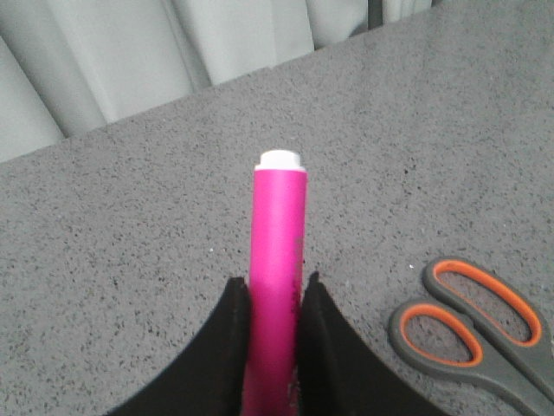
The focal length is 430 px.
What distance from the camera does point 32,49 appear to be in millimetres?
366

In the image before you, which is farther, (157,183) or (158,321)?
(157,183)

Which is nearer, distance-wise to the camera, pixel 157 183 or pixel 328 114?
pixel 157 183

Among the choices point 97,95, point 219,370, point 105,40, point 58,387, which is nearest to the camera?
point 219,370

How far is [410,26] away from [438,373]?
0.420 m

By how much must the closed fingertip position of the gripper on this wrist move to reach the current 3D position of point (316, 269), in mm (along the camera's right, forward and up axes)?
(26, 164, -19)

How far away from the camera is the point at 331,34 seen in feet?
1.735

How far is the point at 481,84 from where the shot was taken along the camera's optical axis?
16.38 inches

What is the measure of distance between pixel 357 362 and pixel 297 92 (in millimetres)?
377

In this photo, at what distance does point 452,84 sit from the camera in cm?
42.0

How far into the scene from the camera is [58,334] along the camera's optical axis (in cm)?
26.1

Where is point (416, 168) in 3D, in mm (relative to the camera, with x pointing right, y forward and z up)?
(110, 340, 18)

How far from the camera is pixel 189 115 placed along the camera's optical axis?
41.4 cm

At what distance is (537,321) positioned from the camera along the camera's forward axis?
0.763 feet

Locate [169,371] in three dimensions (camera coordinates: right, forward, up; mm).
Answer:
(-18, 72, -30)

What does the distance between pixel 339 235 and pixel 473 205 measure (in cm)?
10.0

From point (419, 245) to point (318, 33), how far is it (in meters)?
0.319

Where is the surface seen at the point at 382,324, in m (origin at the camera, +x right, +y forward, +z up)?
(0.061, 0.251, -0.078)

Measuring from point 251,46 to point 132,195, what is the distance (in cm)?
20.6

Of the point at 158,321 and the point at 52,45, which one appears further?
the point at 52,45

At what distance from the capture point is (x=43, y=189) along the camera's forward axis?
1.163ft

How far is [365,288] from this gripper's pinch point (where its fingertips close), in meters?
0.164

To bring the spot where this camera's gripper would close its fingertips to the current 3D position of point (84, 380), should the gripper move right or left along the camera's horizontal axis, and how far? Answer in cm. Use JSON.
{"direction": "left", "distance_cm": 10.7}

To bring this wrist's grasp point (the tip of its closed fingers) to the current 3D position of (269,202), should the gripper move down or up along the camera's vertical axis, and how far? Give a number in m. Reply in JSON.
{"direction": "up", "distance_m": 0.030}

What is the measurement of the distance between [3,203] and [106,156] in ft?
0.282

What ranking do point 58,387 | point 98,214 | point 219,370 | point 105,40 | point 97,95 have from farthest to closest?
1. point 97,95
2. point 105,40
3. point 98,214
4. point 58,387
5. point 219,370

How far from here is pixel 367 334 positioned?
9.73 inches
